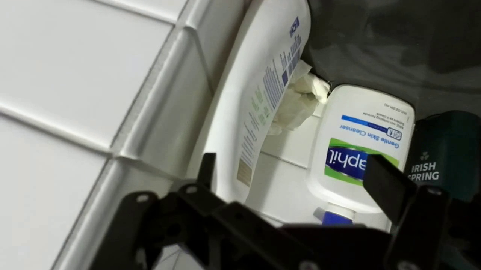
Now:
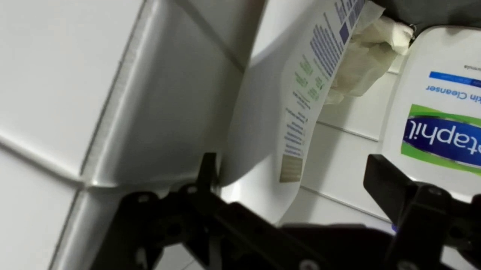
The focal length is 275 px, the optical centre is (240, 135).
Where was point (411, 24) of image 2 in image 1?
[328, 81]
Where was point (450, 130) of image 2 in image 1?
[356, 157]
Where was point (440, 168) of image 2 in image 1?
[351, 186]
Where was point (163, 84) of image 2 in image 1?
[174, 90]
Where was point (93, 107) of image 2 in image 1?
[126, 98]
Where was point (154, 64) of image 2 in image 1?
[173, 74]
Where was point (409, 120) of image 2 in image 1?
[329, 150]
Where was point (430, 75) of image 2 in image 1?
[342, 118]
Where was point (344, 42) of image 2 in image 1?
[284, 84]
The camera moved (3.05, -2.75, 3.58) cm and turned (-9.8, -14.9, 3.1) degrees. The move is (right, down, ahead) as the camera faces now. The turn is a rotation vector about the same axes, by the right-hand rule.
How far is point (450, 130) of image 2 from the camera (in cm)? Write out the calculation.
Match in image 1: (356, 157)
Lens distortion: small
With the camera's turn undone = (356, 157) rotated by (9.8, 14.9, -3.1) degrees = (454, 100)
Shift in y = 100 − 130 = -30 px
Pixels from centre = 100 − 135 = -35 px
Depth = (focal length × move down − pixels from centre × move ahead) ÷ shift = (275 × (-2.75) − (-35) × 3.58) ÷ (-30) = (-756.25 − (-125.3)) ÷ (-30) = -630.95 ÷ (-30) = 21.0 cm
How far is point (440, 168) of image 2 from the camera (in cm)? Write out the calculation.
Match in image 1: (351, 186)
Lens distortion: small
With the camera's turn undone = (351, 186) rotated by (9.8, 14.9, -3.1) degrees = (445, 133)
Shift in y = 133 − 168 = -35 px
Pixels from centre = 133 − 135 = -2 px
Depth = (focal length × move down − pixels from centre × move ahead) ÷ shift = (275 × (-2.75) − (-2) × 3.58) ÷ (-35) = (-756.25 − (-7.16)) ÷ (-35) = -749.09 ÷ (-35) = 21.4 cm
